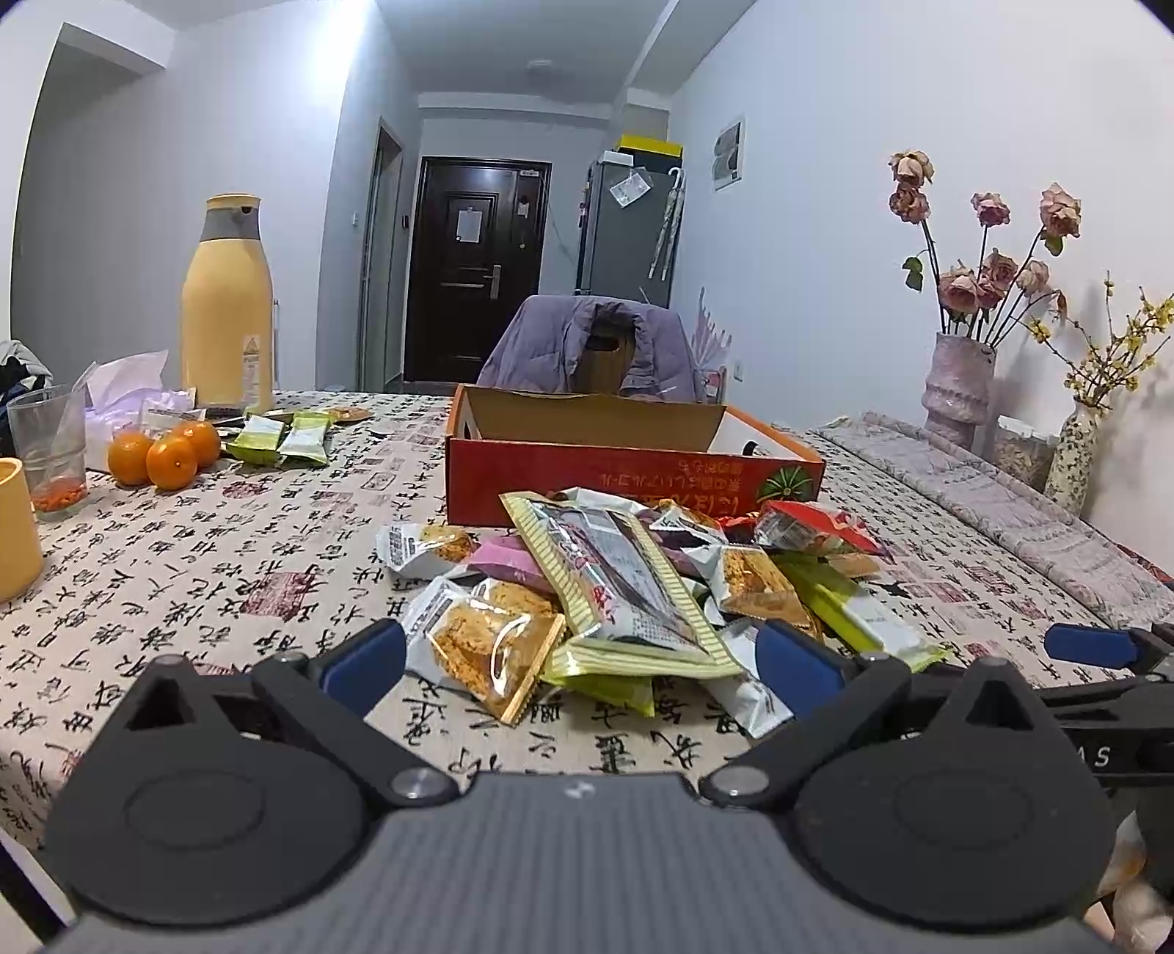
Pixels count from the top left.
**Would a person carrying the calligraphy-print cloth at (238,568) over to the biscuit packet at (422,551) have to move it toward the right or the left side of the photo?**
Right.

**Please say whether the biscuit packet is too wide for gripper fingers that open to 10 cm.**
No.

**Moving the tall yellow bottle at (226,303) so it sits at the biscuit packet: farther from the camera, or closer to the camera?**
Closer.

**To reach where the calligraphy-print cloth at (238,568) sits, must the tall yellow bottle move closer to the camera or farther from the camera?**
Closer.

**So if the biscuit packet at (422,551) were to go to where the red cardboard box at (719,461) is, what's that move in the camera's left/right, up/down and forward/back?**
Right: 21.7 cm / up: 6.3 cm / forward: 9.1 cm.

